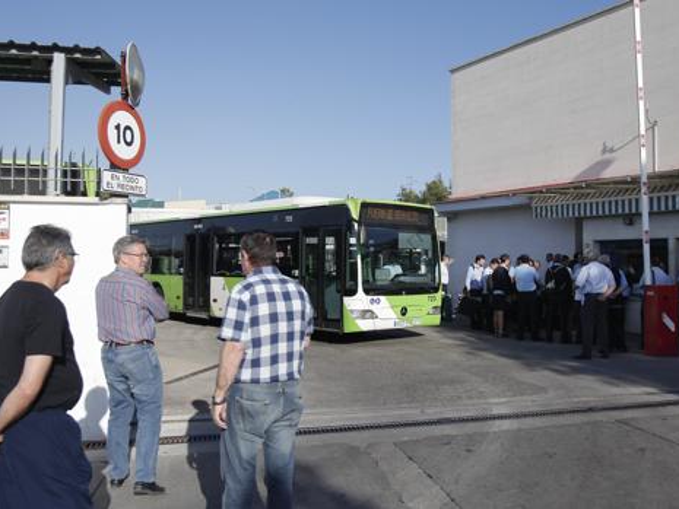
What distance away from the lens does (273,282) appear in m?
4.04

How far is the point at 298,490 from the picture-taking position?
539 centimetres

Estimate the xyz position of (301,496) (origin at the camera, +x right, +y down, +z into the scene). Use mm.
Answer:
(-285, 1834, 5251)

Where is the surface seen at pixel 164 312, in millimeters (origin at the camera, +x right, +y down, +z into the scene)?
(-1381, 462, 5547)

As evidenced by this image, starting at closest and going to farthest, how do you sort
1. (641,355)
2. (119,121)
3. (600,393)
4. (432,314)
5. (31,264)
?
(31,264) < (119,121) < (600,393) < (641,355) < (432,314)

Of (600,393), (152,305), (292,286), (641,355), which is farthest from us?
(641,355)

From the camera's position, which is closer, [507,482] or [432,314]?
[507,482]

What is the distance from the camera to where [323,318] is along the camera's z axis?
14.2 m

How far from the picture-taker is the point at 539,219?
61.6 feet

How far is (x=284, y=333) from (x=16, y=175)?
158 inches

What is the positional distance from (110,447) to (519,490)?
317cm

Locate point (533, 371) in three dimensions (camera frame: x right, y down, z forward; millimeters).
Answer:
(2999, 1804, 10520)

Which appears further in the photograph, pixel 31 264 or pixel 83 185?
pixel 83 185

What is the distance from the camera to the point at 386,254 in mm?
14132

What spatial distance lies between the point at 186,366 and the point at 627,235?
421 inches

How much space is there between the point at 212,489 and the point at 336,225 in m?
9.02

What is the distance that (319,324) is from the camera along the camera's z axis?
1422 cm

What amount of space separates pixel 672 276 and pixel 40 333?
1487 centimetres

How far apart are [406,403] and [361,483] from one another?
2.98 m

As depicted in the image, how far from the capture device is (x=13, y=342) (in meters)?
3.19

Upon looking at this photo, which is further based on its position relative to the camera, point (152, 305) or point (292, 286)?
point (152, 305)

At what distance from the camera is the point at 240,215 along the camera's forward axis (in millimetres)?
17369

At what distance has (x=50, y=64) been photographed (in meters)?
7.58
